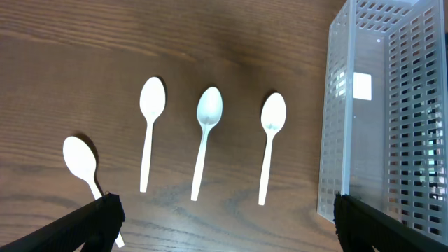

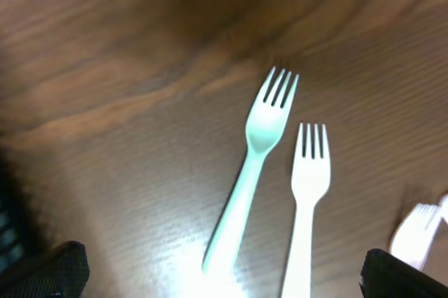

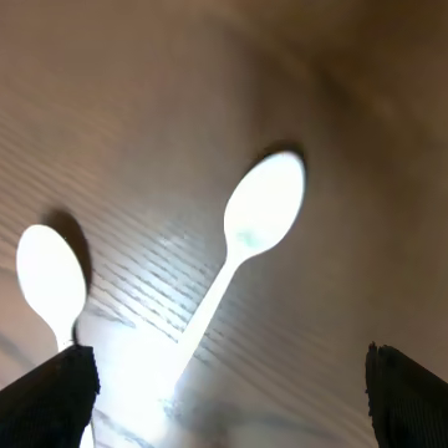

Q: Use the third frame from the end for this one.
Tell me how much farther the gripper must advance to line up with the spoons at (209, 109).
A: 0.245 metres.
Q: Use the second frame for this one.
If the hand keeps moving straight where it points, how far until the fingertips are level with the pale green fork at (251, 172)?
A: 0.111 metres.
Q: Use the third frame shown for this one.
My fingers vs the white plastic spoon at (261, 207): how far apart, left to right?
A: 0.020 metres to the right.
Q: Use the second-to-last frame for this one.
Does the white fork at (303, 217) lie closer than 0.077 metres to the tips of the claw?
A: No.
